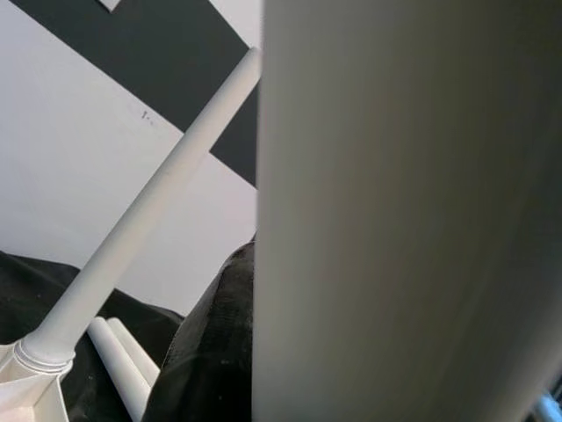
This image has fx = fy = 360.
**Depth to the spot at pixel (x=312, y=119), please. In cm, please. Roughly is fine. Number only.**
5

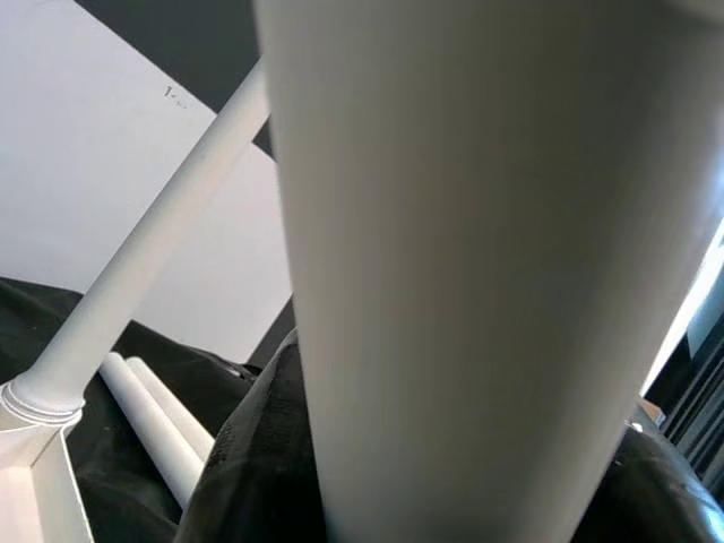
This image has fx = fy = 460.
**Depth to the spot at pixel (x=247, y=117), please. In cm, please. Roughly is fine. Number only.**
33

